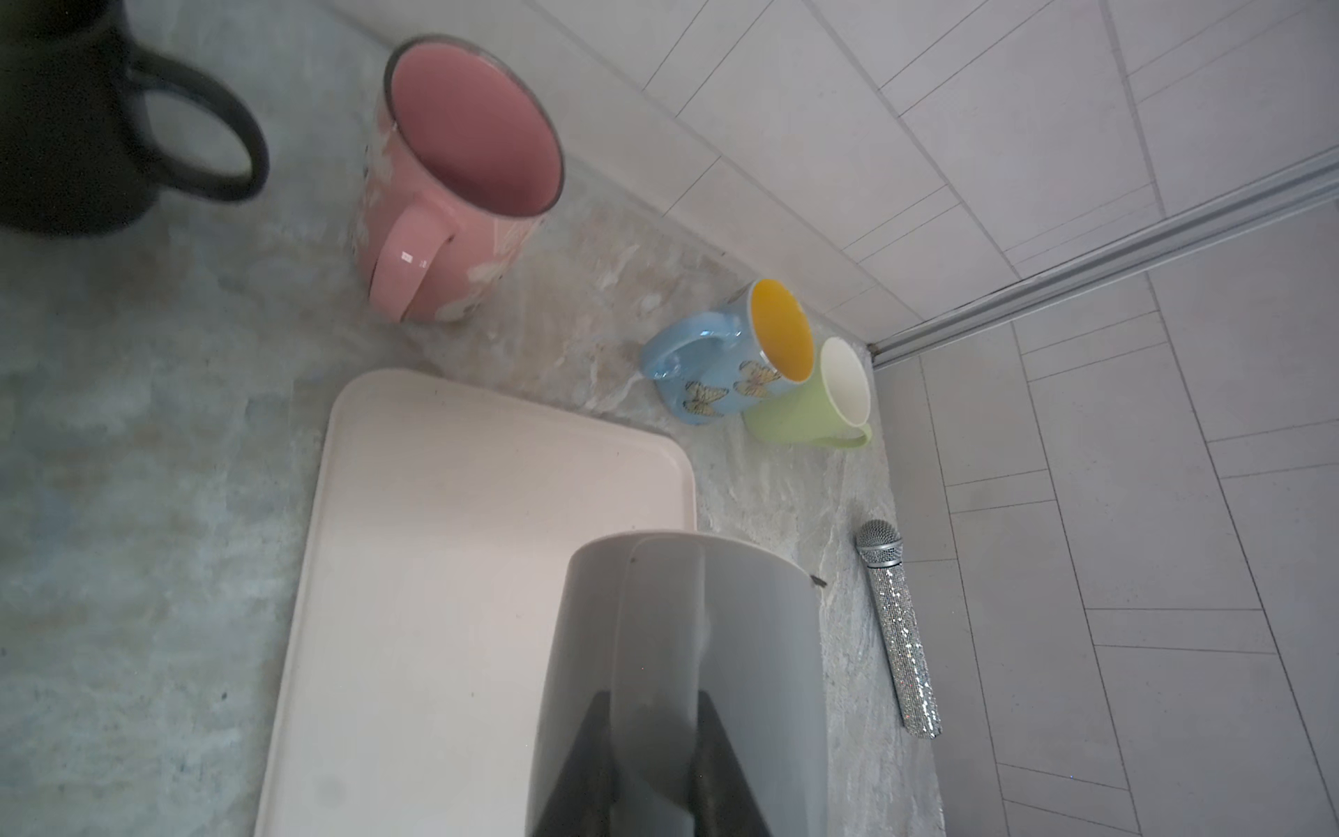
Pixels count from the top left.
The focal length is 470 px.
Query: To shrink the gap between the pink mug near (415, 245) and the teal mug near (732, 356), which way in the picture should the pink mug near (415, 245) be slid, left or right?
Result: right
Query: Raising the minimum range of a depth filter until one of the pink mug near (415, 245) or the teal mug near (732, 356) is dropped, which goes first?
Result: the pink mug
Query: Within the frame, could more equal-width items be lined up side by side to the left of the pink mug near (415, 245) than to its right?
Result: no
